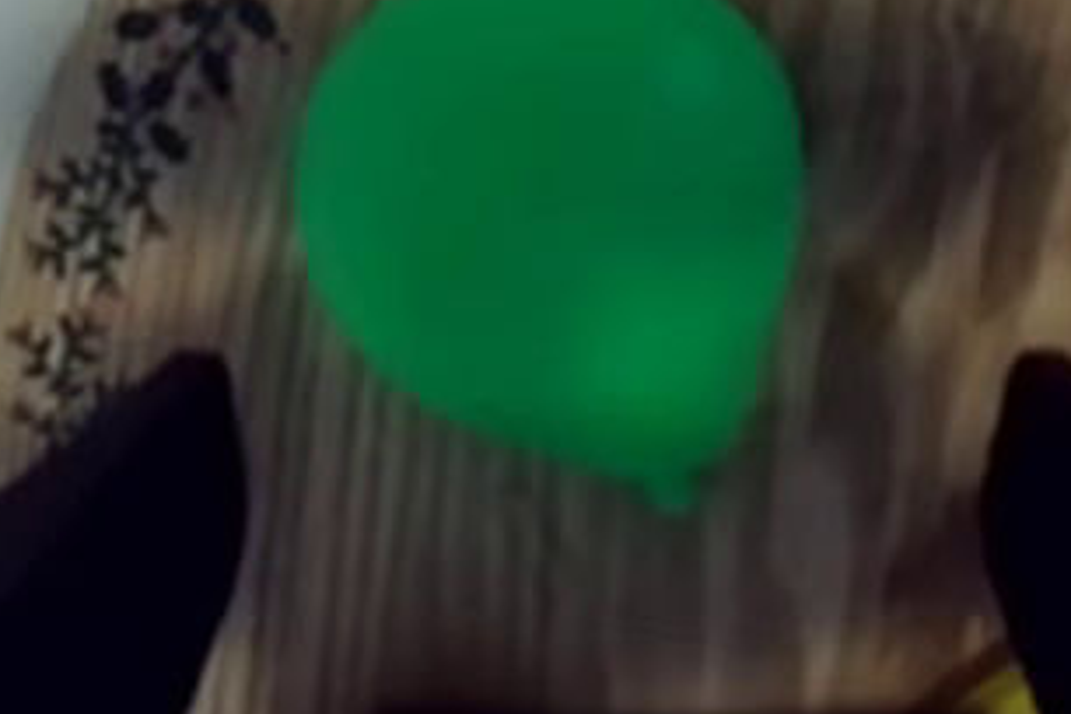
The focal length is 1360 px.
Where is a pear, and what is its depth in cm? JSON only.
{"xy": [551, 232], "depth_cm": 16.5}
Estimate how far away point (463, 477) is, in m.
0.23
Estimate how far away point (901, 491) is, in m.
0.23
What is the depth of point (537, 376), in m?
0.17
